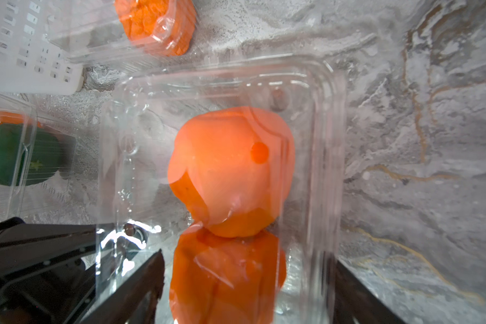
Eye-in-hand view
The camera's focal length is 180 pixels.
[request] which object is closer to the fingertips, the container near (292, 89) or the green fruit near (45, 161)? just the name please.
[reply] The container.
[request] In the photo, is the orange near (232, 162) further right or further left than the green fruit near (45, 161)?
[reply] Right.
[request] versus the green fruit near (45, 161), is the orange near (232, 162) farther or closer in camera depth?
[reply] Closer.
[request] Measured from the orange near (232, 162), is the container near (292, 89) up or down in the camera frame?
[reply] Up.
